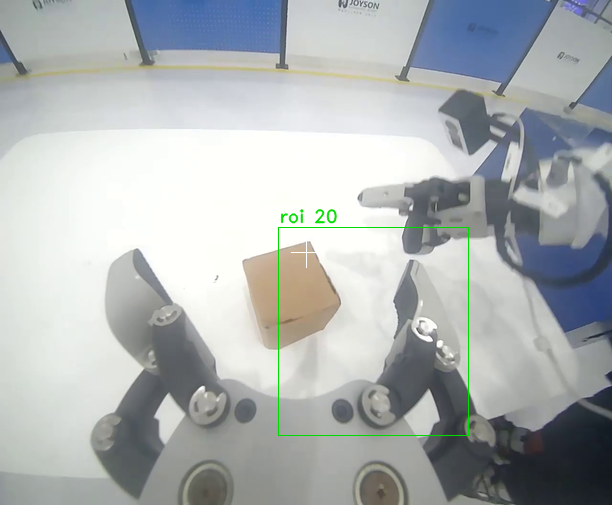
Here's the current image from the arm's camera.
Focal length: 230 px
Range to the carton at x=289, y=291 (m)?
0.230
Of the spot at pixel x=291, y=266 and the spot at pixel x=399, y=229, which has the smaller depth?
spot at pixel x=291, y=266
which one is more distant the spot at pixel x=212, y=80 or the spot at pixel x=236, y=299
spot at pixel x=212, y=80
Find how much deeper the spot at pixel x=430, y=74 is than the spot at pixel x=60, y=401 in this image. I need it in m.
2.423
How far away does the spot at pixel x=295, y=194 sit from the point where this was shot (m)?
0.429
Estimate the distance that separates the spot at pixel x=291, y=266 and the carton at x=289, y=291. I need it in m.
0.029
